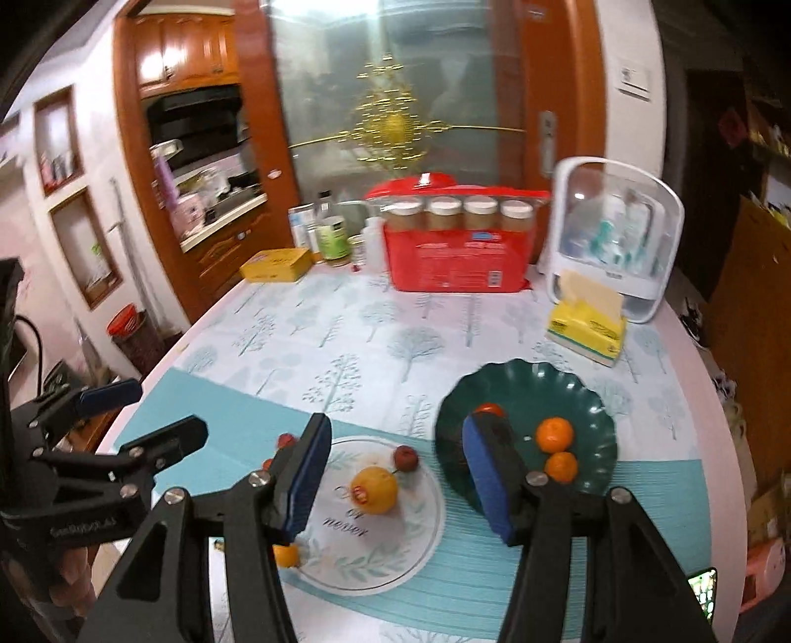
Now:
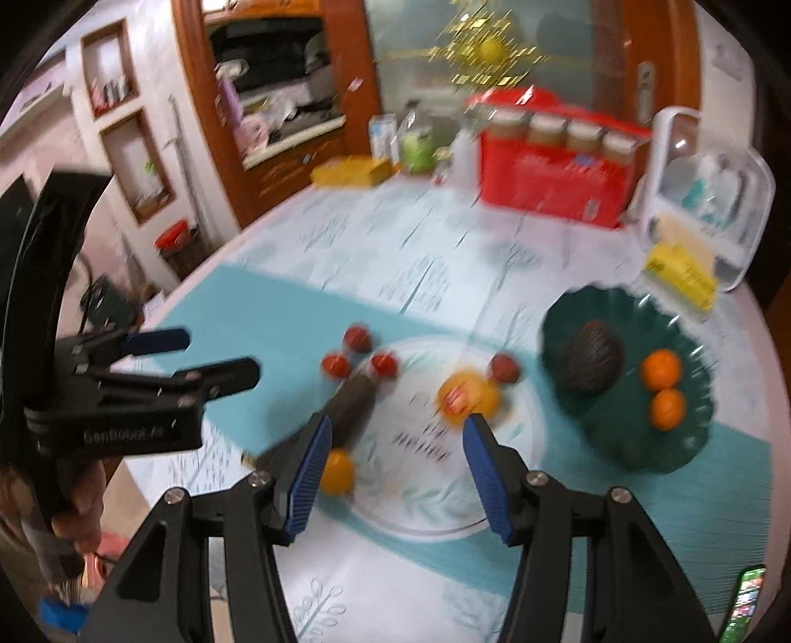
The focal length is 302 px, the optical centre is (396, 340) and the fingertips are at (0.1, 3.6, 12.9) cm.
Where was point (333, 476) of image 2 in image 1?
[283, 555]
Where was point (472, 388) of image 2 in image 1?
[379, 479]
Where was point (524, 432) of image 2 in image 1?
[425, 510]
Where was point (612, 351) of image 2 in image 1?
[507, 424]
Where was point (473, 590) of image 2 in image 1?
[402, 627]
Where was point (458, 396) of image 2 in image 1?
[361, 492]
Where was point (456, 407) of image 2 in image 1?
[360, 500]
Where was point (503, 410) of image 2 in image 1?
[405, 494]
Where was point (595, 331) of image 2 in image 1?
[491, 408]
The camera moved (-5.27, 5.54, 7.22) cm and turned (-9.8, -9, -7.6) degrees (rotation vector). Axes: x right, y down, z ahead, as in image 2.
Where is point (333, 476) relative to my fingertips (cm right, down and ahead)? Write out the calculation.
Same point in image 1: (283, 555)
Lens distortion: too large to triangulate
Depth ≈ 21.1 cm
Right of the camera ≈ -4.8 cm
Down from the camera ≈ 10.4 cm
Offset = (right, down, depth) − fingertips = (-4.8, 10.4, 21.1) − (0.1, 3.6, 12.9) = (-4.9, 6.8, 8.2) cm
Would closing now pinch that exact spot? no
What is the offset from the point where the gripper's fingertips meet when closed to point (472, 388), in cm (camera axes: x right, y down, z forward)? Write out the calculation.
Same point in image 1: (379, 479)
Lens distortion: too large to triangulate
Depth ≈ 22.0 cm
Right of the camera ≈ 5.7 cm
Down from the camera ≈ 3.6 cm
Offset = (right, down, depth) − fingertips = (5.7, 3.6, 22.0) − (0.1, 3.6, 12.9) = (5.6, 0.0, 9.1) cm
Would closing now pinch that exact spot? no
